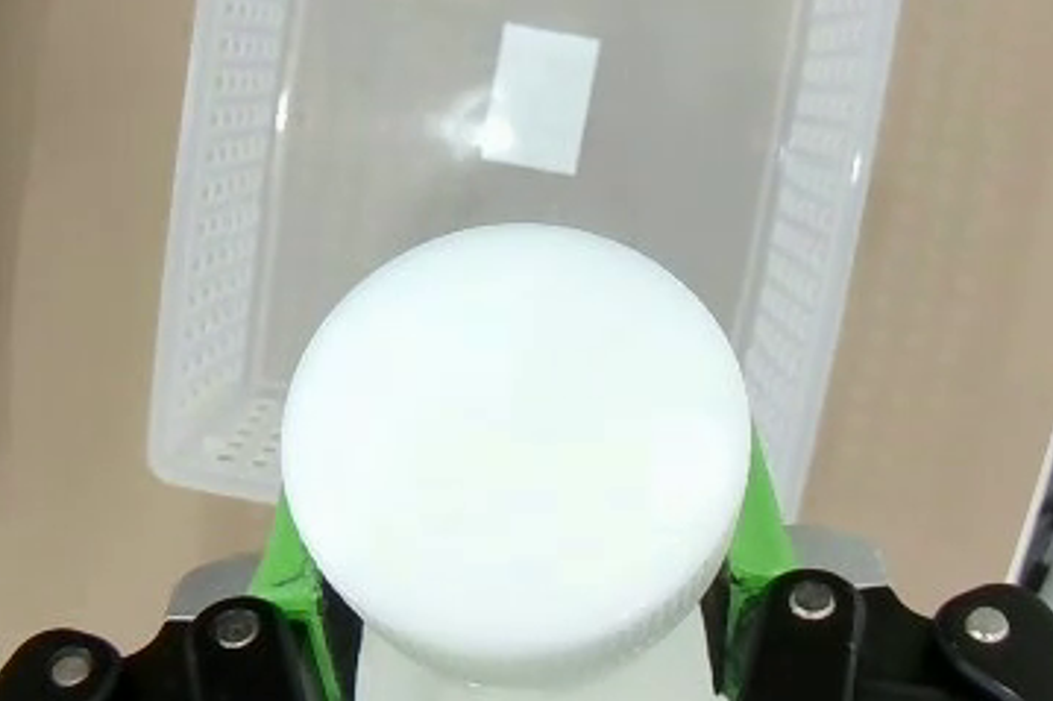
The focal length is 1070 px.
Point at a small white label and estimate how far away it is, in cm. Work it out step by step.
Location: (541, 92)
Endpoints: (522, 165), (547, 29)
Apparent size = sqrt((547 - 522)^2 + (165 - 29)^2) = 138 px
Real size: about 5.0 cm
Depth = focal length * real size / apparent size = 1070 * 5.0 / 138 = 38.8 cm
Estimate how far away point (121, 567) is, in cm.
42.4
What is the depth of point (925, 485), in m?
0.41
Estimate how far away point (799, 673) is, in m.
0.09
